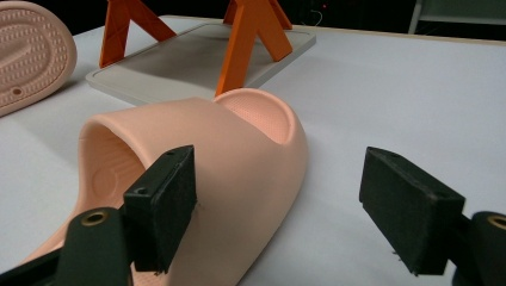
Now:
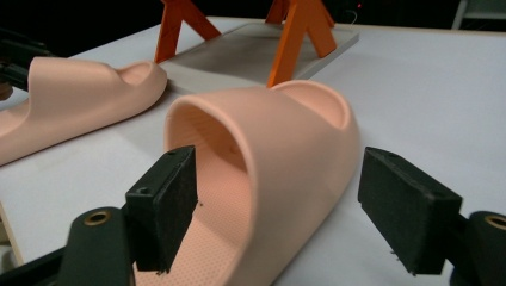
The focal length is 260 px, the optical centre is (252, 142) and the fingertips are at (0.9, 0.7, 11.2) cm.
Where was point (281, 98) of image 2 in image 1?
[219, 112]
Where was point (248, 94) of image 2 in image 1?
[178, 110]
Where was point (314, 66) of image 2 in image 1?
[269, 70]
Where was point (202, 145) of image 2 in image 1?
[134, 166]
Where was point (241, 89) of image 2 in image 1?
[173, 103]
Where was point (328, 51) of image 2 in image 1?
[284, 55]
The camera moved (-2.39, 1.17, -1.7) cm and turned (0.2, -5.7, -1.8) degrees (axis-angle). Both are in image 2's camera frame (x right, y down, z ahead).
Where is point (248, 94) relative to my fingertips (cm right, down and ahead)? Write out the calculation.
Same point in image 1: (178, 110)
Lens distortion: small
With the camera's turn undone = (178, 110) rotated by (-0.2, 5.7, 1.8) degrees = (206, 110)
Disparity in x = 206 - 248 = -42 px
Pixels from centre = 206 - 252 = -46 px
Depth = (focal length × move right - pixels from centre × move ahead) / disparity = (260 × (-2.39) - (-46) × (-1.7)) / (-42) = (-621.4 - 78.2) / (-42) = -699.6 / (-42) = 16.7 cm
Right of the camera = (x - centre x) × depth / focal length = (248 - 252) × 16.7 / 260 = -0.3 cm
Down from the camera = (y - centre y) × depth / focal length = (94 - 142) × 16.7 / 260 = -3.1 cm
Offset = (right, down, depth) - fingertips = (-0.3, -3.1, 16.7) - (0.9, 0.7, 11.2) = (-1.2, -3.8, 5.5) cm
Between the fingers? no
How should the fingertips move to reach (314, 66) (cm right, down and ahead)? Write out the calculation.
Same point in image 1: (269, 70)
Lens distortion: small
With the camera's turn undone = (269, 70) rotated by (-0.2, 5.7, 1.8) degrees = (297, 71)
Disparity in x = 297 - 314 = -17 px
Pixels from centre = 297 - 252 = 45 px
Depth = (focal length × move right - pixels from centre × move ahead) / disparity = (260 × (-2.39) - 45 × (-1.7)) / (-17) = (-621.4 - (-76.5)) / (-17) = -544.9 / (-17) = 32.1 cm
Right of the camera = (x - centre x) × depth / focal length = (314 - 252) × 32.1 / 260 = 7.7 cm
Down from the camera = (y - centre y) × depth / focal length = (66 - 142) × 32.1 / 260 = -9.4 cm
Offset = (right, down, depth) - fingertips = (7.7, -9.4, 32.1) - (0.9, 0.7, 11.2) = (6.8, -10.1, 20.9) cm
Between the fingers? no
